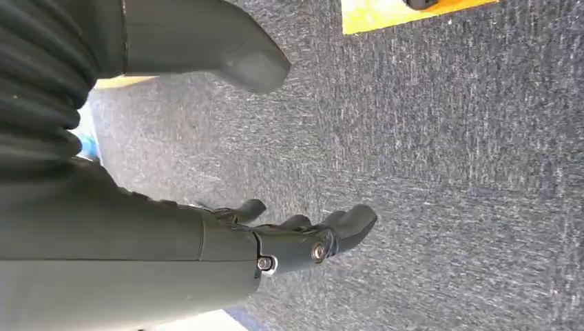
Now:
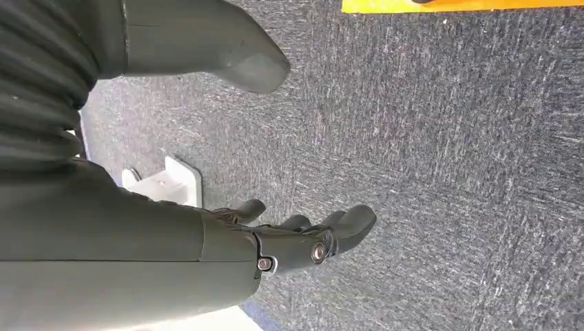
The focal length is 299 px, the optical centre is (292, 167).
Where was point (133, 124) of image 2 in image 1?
[155, 179]
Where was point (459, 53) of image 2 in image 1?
[471, 49]
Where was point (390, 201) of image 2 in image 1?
[426, 214]
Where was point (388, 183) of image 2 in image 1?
[421, 196]
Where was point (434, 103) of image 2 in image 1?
[455, 103]
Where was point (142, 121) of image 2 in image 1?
[163, 174]
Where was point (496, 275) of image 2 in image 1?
[568, 281]
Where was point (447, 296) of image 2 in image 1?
[514, 314]
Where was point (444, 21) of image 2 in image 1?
[449, 22]
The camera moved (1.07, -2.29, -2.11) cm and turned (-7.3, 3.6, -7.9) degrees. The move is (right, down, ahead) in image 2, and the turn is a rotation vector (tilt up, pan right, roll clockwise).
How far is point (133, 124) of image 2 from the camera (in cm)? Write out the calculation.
Same point in image 1: (155, 179)
Lens distortion: small
Corrected for the turn = (155, 179) rotated by (7.3, -3.6, 7.9) degrees = (133, 120)
Disparity in y = 120 - 124 = -4 px, too small to triangulate
Depth ~ 173.8 cm
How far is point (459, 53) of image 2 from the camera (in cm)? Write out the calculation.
Same point in image 1: (471, 49)
Lens distortion: small
Corrected for the turn = (471, 49) rotated by (7.3, -3.6, 7.9) degrees = (472, 34)
Disparity in y = 34 - 53 = -19 px
Pixels from centre = 34 - 167 = -133 px
Depth = (focal length * move down - pixels from centre * move ahead) / disparity = (299 * (-2.29) - (-133) * (-2.11)) / (-19) = (-684.71 - 280.63) / (-19) = -965.34 / (-19) = 50.8 cm
